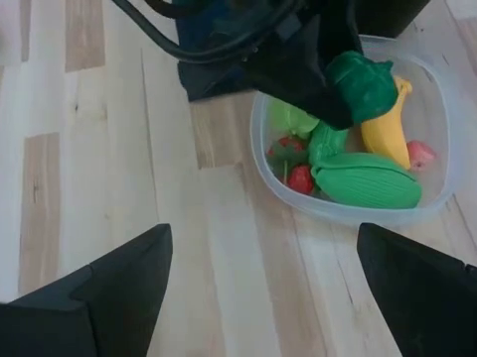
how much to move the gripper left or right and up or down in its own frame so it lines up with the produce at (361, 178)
right by 86 mm; down by 30 mm
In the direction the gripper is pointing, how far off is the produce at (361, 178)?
137 mm
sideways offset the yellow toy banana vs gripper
right by 119 mm
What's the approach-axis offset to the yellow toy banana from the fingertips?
183 mm
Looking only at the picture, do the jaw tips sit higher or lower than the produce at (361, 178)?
lower
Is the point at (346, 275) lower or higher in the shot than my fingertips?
lower
